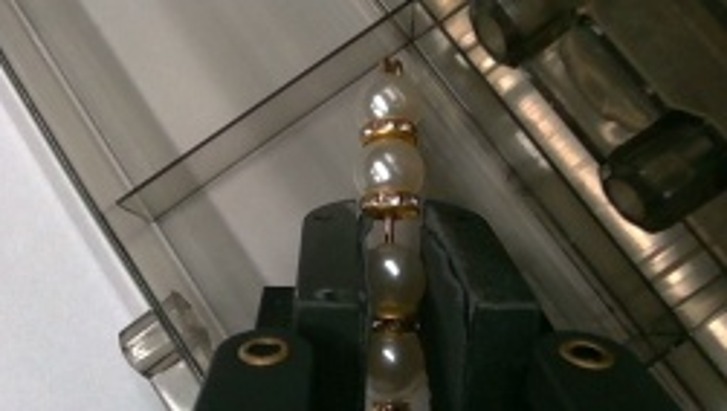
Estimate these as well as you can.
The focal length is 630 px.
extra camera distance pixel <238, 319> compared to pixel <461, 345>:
1.9in
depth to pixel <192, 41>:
5.2in
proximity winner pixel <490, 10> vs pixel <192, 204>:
Pixel <490, 10>
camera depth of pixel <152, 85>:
5.1in
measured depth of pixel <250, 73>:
5.2in
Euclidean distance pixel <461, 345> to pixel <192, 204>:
2.8in
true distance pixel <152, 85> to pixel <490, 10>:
3.2in
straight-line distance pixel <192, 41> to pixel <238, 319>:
2.3in
